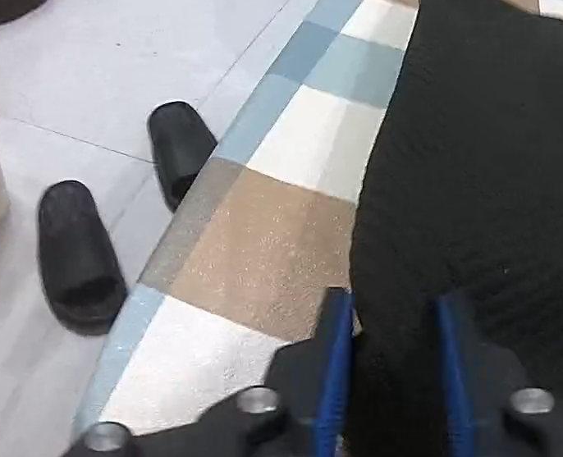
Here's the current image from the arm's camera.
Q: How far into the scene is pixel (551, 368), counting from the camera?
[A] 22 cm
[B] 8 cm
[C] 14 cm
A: C
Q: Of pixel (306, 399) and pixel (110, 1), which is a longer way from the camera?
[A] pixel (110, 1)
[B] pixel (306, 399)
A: A
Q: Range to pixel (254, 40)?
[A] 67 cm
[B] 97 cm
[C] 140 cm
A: C
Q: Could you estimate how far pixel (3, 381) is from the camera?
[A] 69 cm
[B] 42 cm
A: A
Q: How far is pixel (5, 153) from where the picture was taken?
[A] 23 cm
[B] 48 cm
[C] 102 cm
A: C
